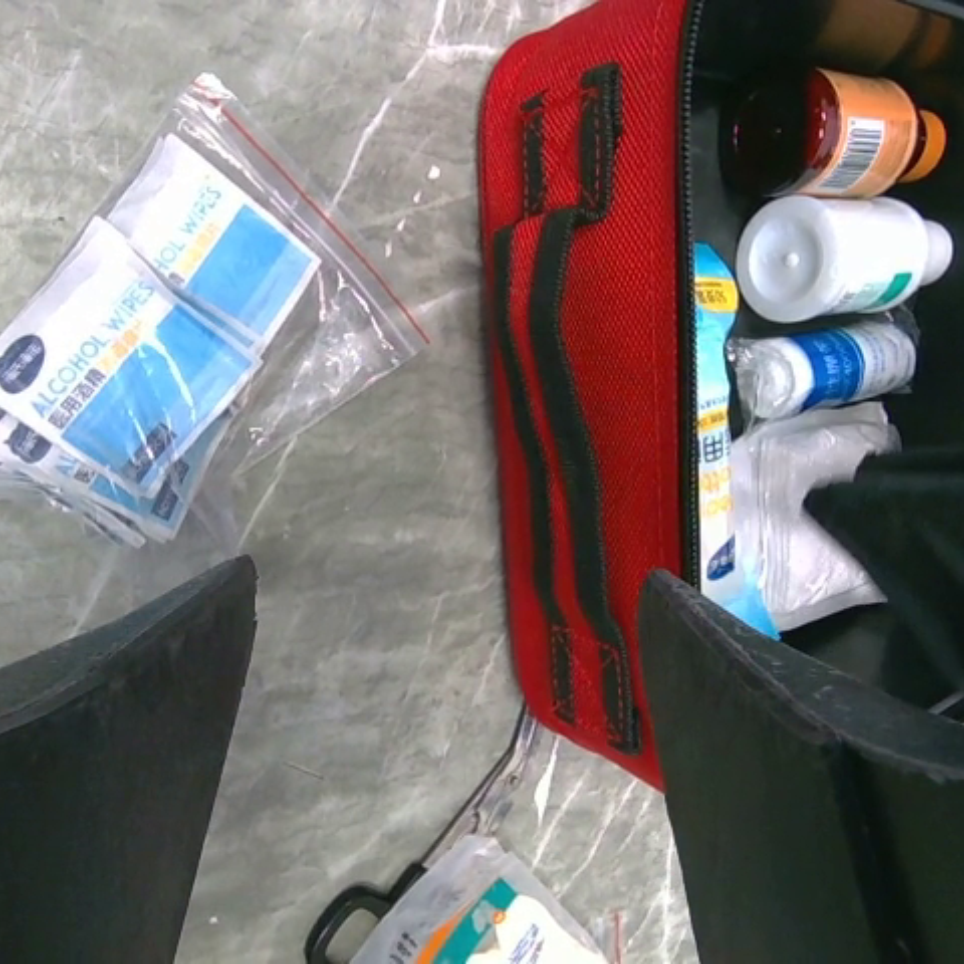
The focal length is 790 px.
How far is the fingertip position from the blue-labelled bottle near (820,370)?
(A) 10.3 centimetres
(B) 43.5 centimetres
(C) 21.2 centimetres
C
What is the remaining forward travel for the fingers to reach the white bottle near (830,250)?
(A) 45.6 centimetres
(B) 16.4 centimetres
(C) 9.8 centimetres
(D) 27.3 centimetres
B
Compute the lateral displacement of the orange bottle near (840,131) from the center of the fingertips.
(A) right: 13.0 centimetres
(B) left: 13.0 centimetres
A
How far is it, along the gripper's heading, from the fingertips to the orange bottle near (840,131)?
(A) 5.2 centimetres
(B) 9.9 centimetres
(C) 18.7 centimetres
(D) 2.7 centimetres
C
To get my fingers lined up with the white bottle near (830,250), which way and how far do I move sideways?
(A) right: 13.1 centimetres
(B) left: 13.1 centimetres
A
